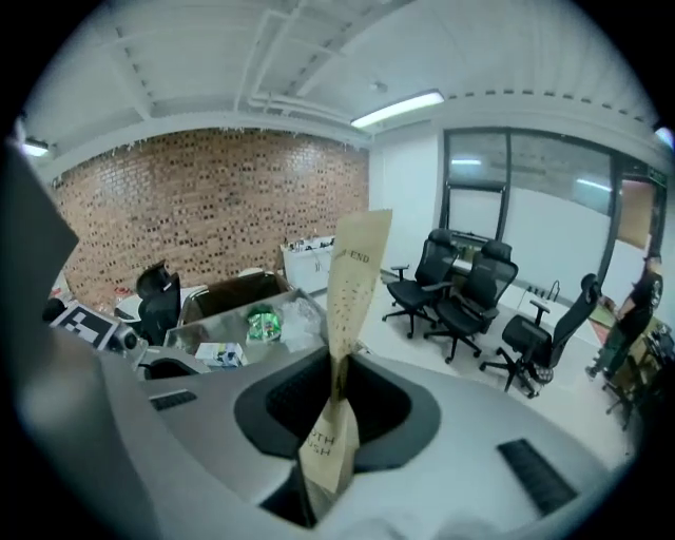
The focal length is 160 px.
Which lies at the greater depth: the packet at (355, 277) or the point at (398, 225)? point at (398, 225)
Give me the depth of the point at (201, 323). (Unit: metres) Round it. 0.37
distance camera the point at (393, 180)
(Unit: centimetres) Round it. 239
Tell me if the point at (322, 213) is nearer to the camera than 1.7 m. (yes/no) No.
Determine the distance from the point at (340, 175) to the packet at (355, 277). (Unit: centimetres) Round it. 275
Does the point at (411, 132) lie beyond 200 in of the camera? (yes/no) No.
